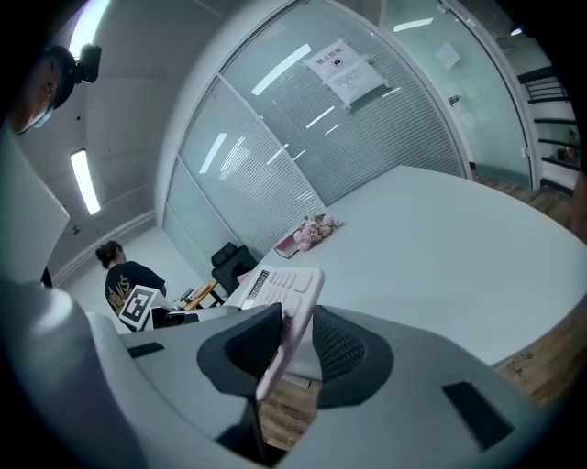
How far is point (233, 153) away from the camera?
3.739ft

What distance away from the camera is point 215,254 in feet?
5.030

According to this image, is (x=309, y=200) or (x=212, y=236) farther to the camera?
(x=212, y=236)

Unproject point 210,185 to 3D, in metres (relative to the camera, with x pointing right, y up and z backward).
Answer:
(-1.008, 0.605, -1.421)

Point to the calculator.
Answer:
(278, 286)

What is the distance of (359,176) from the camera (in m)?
0.904

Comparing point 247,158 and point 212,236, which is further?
point 212,236

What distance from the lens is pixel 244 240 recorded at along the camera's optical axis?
5.387 ft

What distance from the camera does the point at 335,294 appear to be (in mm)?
261

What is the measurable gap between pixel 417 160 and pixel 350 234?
871mm

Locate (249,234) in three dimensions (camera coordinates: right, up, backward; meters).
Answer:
(-0.548, 0.034, -1.553)

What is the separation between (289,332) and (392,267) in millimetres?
212

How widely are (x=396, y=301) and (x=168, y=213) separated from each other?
340.0cm

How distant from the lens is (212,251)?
206.5 centimetres

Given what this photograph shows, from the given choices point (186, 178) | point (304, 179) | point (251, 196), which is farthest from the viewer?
point (186, 178)

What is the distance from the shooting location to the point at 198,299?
1.432 metres

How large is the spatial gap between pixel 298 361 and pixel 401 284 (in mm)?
201

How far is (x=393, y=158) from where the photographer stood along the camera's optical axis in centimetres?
75.8
